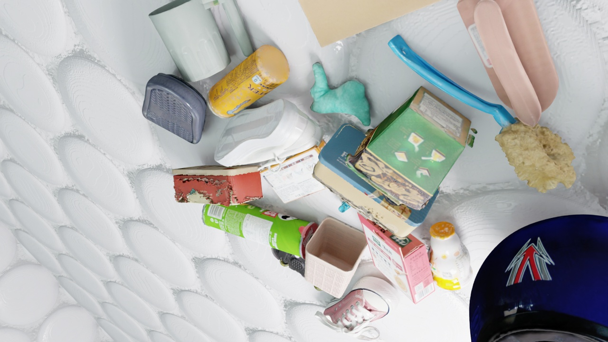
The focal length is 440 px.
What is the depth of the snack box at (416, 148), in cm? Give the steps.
Opposite edges: (447, 104), (380, 192)
Real size: about 13.8 cm
Size in the image = sqrt((447 - 380)^2 + (192 - 104)^2) = 111 px
Distance from the camera = focal length * real size / size in the image = 440 * 13.8 / 111 = 54.7 cm
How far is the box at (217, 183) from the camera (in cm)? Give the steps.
Opposite edges: (173, 186), (261, 185)
Real size: about 16.4 cm
Size in the image = sqrt((261 - 173)^2 + (186 - 185)^2) = 88 px
Distance from the camera = focal length * real size / size in the image = 440 * 16.4 / 88 = 82.0 cm
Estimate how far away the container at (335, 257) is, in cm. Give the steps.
Opposite edges: (347, 224), (315, 288)
Real size: about 12.8 cm
Size in the image = sqrt((347 - 315)^2 + (288 - 224)^2) = 72 px
Distance from the camera = focal length * real size / size in the image = 440 * 12.8 / 72 = 78.2 cm
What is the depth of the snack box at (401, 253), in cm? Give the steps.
Opposite edges: (358, 214), (434, 290)
Real size: about 17.0 cm
Size in the image = sqrt((434 - 358)^2 + (290 - 214)^2) = 107 px
Distance from the camera = focal length * real size / size in the image = 440 * 17.0 / 107 = 69.9 cm
